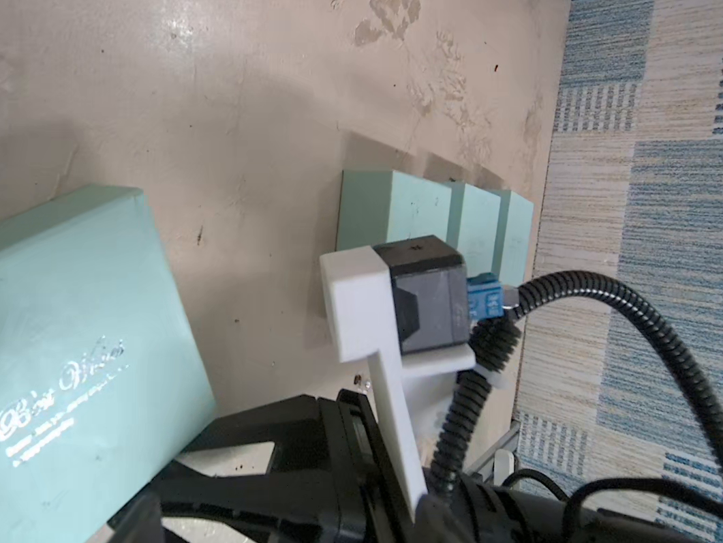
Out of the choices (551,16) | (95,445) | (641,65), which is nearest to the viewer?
(95,445)

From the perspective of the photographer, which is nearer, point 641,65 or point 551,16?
point 551,16

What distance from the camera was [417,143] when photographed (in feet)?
1.188

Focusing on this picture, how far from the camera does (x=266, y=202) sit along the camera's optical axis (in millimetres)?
230

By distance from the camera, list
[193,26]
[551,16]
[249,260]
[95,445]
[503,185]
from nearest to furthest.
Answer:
1. [95,445]
2. [193,26]
3. [249,260]
4. [503,185]
5. [551,16]

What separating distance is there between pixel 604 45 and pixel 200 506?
2.667 ft

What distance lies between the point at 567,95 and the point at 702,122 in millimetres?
171

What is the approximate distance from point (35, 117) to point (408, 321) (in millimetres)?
137

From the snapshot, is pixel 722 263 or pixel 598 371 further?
pixel 598 371

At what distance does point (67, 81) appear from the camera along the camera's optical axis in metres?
0.141

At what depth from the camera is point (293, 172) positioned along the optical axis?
0.244 m

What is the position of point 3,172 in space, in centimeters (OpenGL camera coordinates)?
(-11.3, 2.9, -12.8)

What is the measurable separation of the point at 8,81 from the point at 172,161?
0.064 meters

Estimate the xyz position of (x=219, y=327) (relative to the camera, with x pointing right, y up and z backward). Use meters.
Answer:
(-0.070, -0.025, -0.214)

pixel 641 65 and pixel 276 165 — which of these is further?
pixel 641 65

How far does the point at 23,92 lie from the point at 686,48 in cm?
81.4

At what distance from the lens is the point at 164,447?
0.150 meters

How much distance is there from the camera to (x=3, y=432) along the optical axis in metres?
0.107

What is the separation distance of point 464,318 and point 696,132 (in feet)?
2.293

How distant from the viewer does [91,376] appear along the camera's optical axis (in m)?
0.125

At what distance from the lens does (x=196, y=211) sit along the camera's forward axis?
19.4 cm

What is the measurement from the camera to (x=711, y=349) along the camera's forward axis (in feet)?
2.243

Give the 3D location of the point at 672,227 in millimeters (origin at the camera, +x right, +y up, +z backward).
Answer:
(419, 59, -706)
